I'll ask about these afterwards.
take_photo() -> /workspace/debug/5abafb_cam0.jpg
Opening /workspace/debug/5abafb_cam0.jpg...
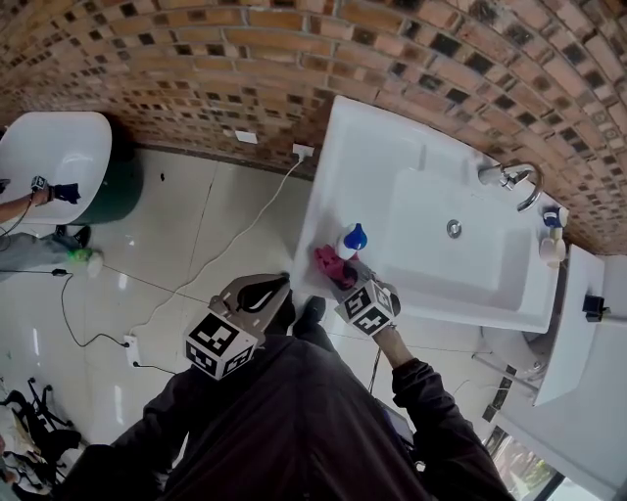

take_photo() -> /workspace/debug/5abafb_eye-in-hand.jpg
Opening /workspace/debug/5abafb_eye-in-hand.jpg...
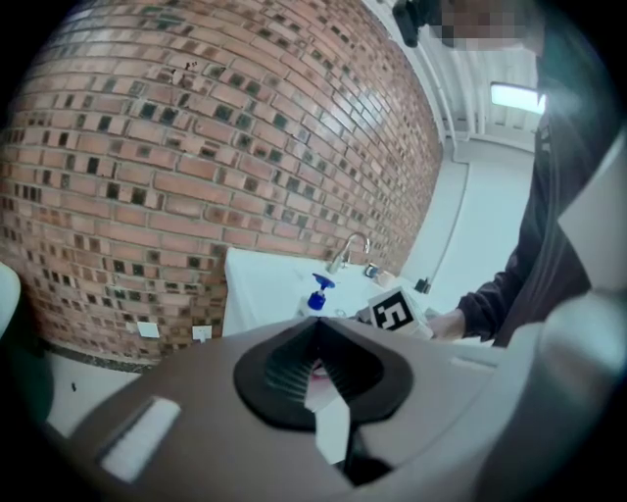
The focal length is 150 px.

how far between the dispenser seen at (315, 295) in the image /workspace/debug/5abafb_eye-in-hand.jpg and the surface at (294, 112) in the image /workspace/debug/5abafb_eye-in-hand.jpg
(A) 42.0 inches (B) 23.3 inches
(B) 23.3 inches

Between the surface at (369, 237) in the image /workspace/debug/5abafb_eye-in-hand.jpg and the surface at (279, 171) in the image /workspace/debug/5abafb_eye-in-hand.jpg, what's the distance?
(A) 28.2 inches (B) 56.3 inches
(A) 28.2 inches

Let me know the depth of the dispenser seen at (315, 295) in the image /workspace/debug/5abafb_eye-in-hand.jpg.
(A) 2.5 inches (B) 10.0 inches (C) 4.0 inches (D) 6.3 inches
(B) 10.0 inches

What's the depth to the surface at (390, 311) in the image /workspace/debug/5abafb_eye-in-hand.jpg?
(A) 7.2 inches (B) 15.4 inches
(A) 7.2 inches

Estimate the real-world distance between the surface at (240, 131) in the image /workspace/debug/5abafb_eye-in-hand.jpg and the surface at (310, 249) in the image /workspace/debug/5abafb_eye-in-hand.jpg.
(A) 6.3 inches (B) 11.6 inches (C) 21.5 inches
(C) 21.5 inches

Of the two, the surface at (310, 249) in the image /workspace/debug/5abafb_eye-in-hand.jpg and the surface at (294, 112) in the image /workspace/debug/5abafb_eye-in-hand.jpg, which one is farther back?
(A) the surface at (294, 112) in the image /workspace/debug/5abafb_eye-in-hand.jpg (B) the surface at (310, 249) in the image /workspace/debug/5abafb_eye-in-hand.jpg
(B) the surface at (310, 249) in the image /workspace/debug/5abafb_eye-in-hand.jpg

